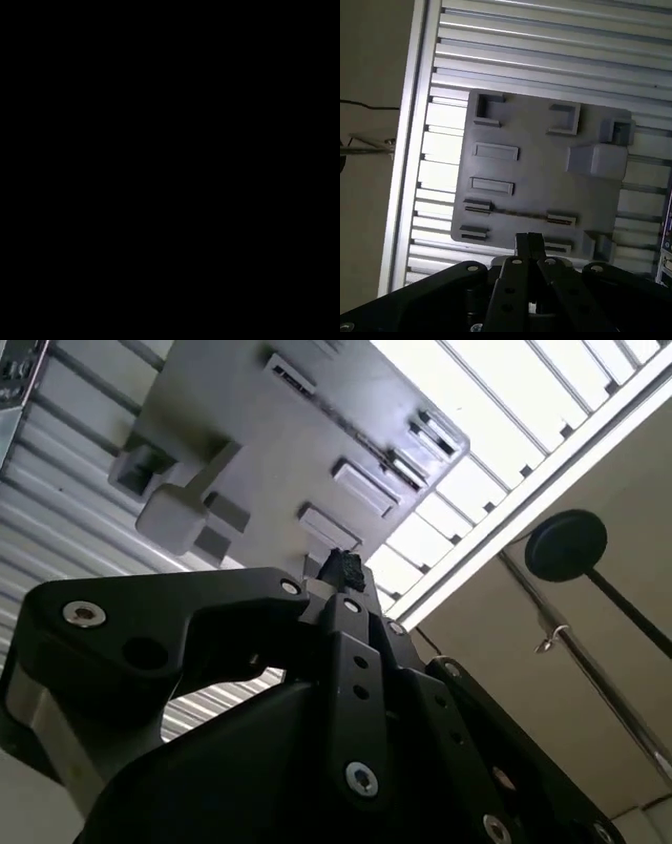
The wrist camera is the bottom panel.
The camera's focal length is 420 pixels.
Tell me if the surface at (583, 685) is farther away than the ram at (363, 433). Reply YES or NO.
YES
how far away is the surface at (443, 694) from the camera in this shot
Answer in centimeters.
9.4 cm
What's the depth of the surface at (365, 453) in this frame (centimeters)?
32.7 cm
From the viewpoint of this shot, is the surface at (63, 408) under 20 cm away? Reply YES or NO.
NO
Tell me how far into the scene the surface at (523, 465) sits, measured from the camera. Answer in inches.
13.5 in
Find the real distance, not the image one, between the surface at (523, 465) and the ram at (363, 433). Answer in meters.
0.138 m
